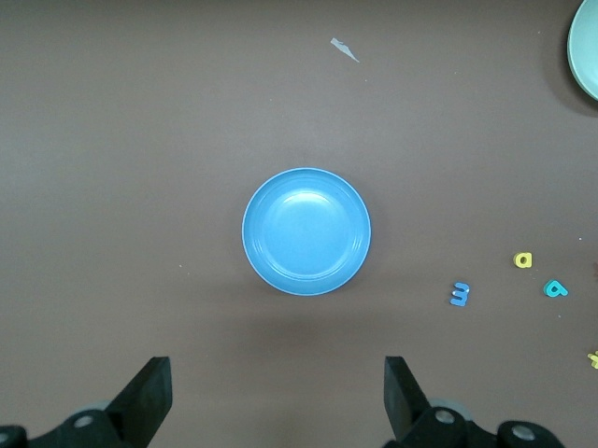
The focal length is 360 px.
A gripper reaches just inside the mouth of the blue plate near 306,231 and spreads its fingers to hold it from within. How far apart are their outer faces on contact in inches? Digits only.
7
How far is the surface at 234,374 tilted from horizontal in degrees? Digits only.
0
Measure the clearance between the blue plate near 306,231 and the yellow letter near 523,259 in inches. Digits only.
9
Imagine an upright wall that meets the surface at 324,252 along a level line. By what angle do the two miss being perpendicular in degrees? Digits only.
3
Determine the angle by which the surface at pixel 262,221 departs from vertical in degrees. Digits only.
69
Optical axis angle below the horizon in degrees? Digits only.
86
